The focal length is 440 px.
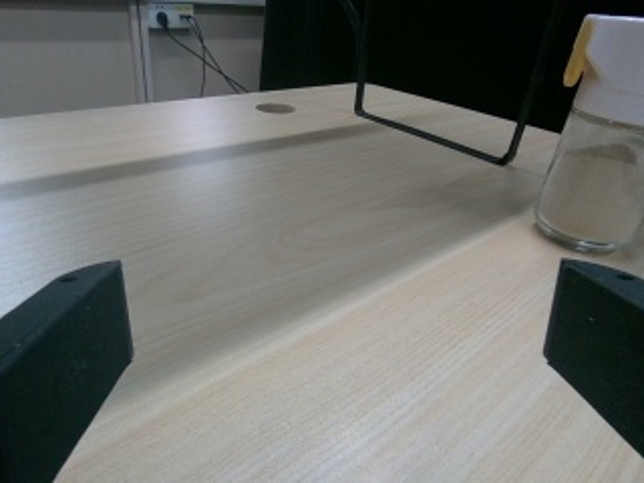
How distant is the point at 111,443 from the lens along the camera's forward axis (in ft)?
0.42

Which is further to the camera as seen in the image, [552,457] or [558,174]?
[558,174]

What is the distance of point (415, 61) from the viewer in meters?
0.99

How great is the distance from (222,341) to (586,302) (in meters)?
0.13

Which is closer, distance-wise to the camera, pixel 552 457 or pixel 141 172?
pixel 552 457

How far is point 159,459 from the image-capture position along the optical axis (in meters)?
0.12

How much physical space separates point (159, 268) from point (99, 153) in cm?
17.3

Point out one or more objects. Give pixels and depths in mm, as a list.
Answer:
- shaker (618, 151): 228 mm

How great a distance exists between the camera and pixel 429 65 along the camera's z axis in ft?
3.20

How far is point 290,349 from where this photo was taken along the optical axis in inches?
6.70

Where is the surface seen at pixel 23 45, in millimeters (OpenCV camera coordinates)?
(-888, -583, 1248)

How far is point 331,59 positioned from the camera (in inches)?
53.43

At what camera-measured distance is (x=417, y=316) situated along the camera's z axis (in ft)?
0.64

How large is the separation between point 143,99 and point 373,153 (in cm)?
143.0

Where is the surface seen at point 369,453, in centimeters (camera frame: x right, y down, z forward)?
(1.4, 6.5, 13.5)

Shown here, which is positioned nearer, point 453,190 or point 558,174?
point 558,174

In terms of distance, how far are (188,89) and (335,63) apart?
24.53 inches

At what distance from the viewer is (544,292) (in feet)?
0.73
